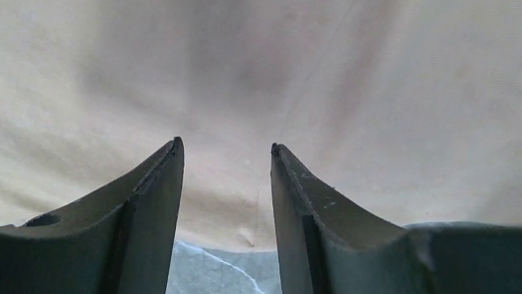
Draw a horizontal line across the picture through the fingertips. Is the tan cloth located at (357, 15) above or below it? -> Above
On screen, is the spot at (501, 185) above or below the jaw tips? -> Below
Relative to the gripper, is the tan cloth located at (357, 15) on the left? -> Nope
